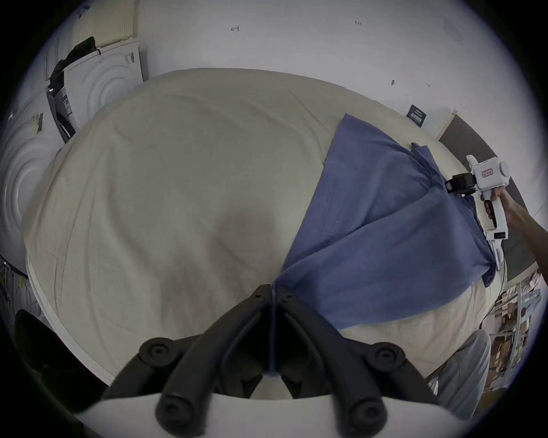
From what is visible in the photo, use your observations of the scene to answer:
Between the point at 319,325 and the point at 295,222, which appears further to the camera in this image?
the point at 295,222

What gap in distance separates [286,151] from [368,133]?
0.626 feet

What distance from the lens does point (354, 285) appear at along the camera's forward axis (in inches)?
5.71

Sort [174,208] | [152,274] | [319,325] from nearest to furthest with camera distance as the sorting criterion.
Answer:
1. [319,325]
2. [152,274]
3. [174,208]

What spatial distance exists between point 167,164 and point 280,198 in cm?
14.3

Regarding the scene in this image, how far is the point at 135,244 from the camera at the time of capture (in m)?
0.113

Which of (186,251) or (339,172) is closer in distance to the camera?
(186,251)

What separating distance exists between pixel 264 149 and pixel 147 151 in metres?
0.168

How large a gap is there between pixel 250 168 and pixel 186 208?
81mm

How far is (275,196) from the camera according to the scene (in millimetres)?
160

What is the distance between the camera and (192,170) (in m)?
0.162

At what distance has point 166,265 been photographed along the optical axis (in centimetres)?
11.4

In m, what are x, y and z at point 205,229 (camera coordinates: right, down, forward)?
(-0.060, 0.009, 0.134)

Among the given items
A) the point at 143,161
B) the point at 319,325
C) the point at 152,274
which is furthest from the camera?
the point at 143,161

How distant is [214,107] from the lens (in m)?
0.247

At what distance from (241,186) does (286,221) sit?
0.190ft

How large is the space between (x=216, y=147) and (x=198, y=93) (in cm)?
28.0

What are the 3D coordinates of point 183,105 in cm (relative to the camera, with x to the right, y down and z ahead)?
(-19.2, -24.1, 25.0)

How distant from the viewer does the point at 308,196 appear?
16.7 cm

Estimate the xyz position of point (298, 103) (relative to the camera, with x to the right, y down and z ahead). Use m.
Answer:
(0.054, -0.264, 0.304)

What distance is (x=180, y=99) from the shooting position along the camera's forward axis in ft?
0.889

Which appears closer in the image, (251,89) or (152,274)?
(152,274)

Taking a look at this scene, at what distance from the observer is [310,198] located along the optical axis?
6.58 inches
